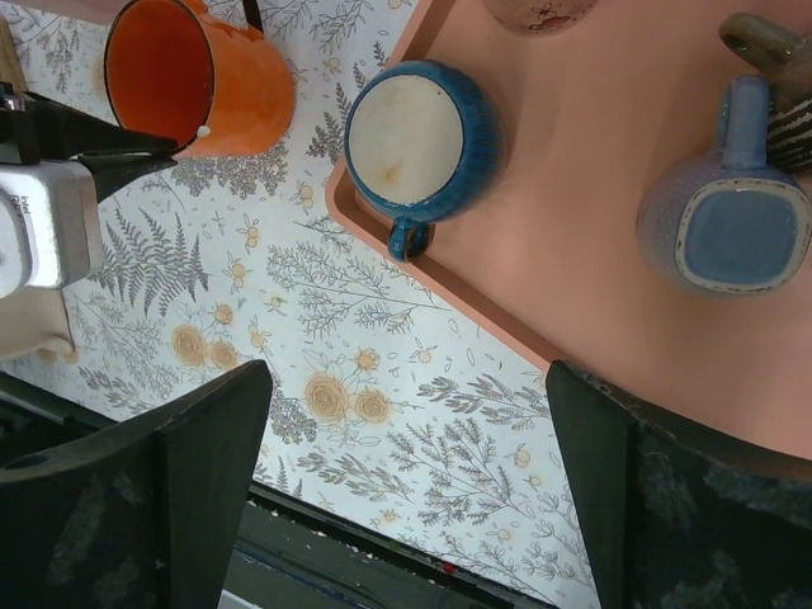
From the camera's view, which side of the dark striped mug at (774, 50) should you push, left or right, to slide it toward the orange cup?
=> right
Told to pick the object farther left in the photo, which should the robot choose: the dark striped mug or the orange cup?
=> the orange cup
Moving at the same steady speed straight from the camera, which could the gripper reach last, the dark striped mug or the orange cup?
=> the orange cup
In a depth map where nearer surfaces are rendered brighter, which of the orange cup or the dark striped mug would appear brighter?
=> the dark striped mug
